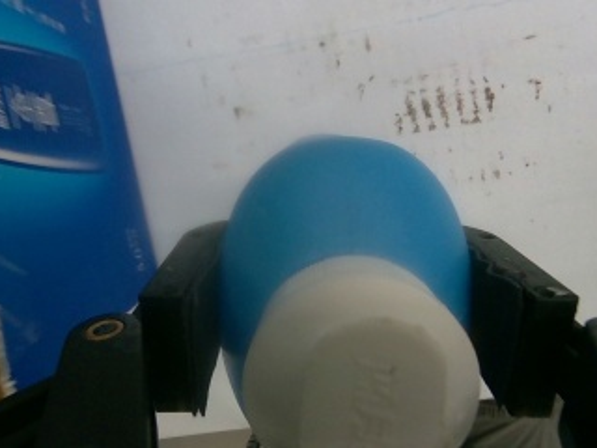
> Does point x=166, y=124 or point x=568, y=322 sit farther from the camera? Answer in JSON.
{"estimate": "point x=166, y=124"}
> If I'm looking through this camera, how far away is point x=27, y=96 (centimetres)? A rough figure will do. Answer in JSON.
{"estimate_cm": 19}
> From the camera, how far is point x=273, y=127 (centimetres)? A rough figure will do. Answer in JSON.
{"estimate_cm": 30}
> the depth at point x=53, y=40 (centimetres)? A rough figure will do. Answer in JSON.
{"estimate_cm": 22}
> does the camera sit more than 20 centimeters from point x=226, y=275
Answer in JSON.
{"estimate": false}
